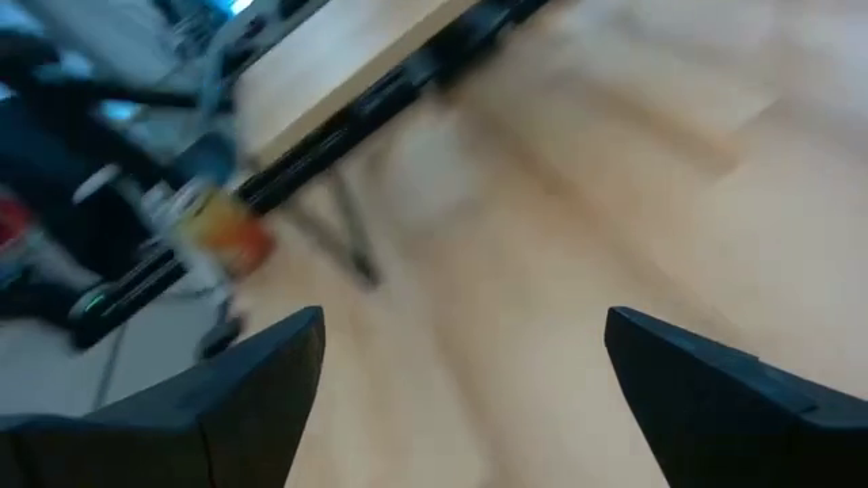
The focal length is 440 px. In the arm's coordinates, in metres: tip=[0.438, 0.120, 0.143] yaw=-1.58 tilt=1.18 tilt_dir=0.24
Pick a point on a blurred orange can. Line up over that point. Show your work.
Blurred orange can: at (219, 231)
Going straight down, the gripper lands at: (621, 477)
Gap right in the picture ≈ -0.308 m
Gap up in the picture ≈ 0.253 m
Picture right, in the arm's axes = (cos(yaw), sin(yaw)) = (cos(-1.58), sin(-1.58)) = (-0.009, -1.000)
Picture up, in the arm's axes = (-sin(yaw), cos(yaw)) = (1.000, -0.009)
Move = gap right * picture right + gap up * picture up = -0.308 * (-0.009, -1.000) + 0.253 * (1.000, -0.009) = (0.256, 0.306) m
Goal = tip + move = (0.438, 0.120) + (0.256, 0.306) = (0.694, 0.426) m
Distance to move = sqrt(0.256^2 + 0.306^2) = 0.399 m
Lined up before moving (within 0.02 m)? 0.399 >= 0.02, so no
